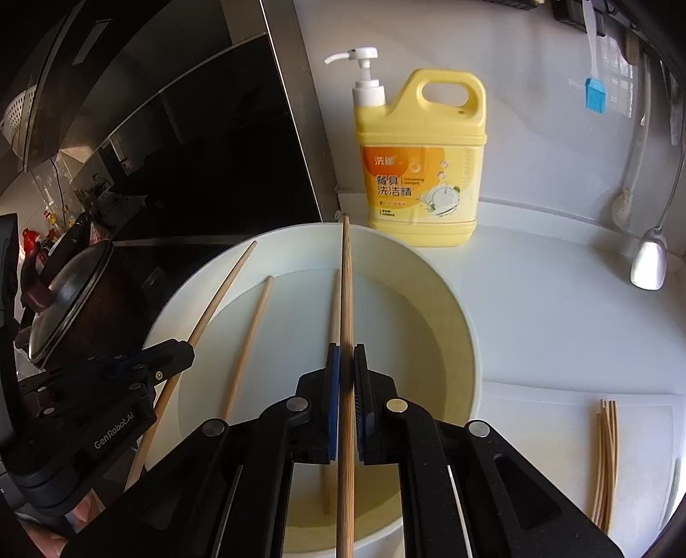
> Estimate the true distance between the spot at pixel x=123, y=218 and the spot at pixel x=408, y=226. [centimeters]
90.5
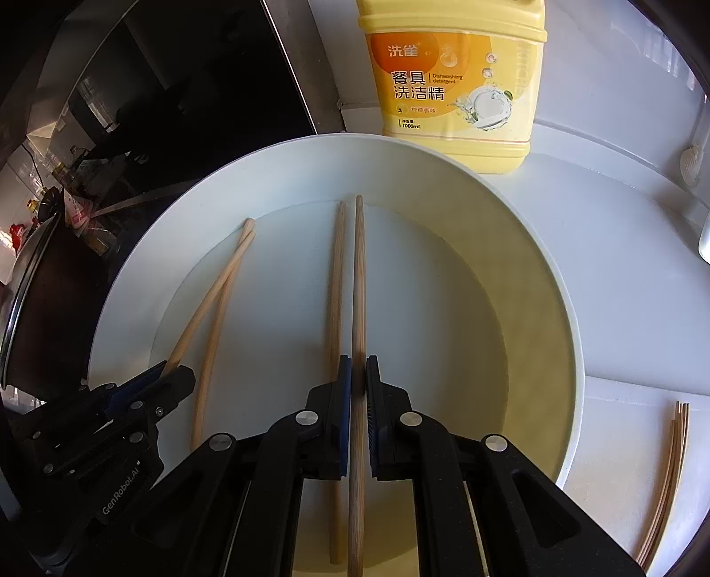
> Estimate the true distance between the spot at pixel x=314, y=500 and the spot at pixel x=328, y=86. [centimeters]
35.5
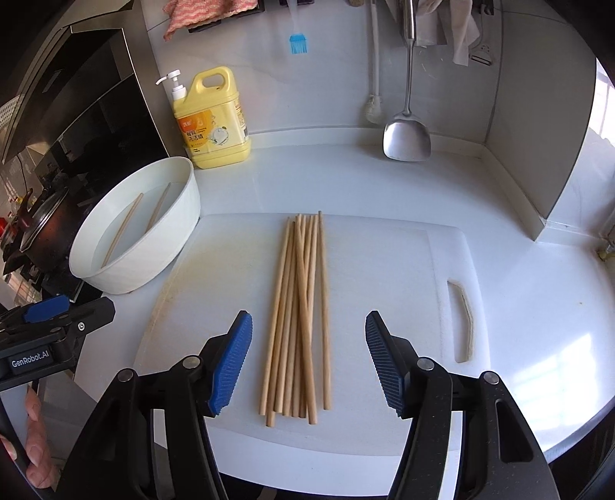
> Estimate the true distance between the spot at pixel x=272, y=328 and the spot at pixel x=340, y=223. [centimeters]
16.1
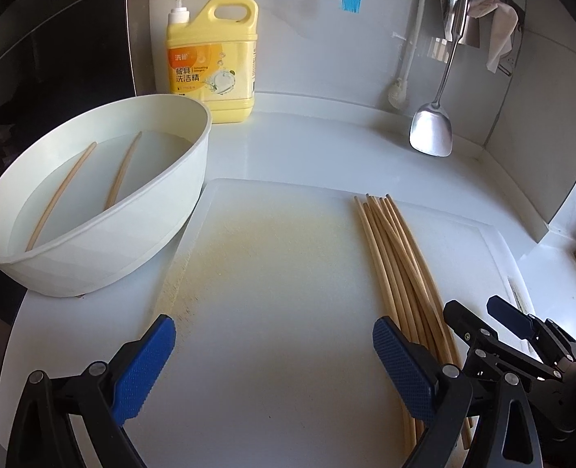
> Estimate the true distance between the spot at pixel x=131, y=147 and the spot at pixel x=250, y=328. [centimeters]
27.5
